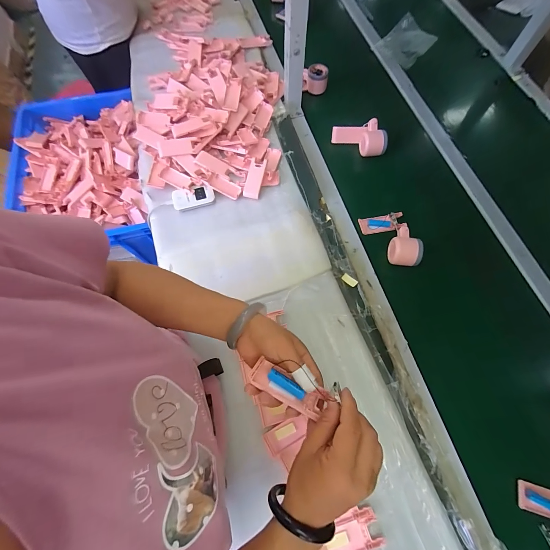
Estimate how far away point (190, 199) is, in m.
0.65
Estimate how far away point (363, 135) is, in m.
0.67
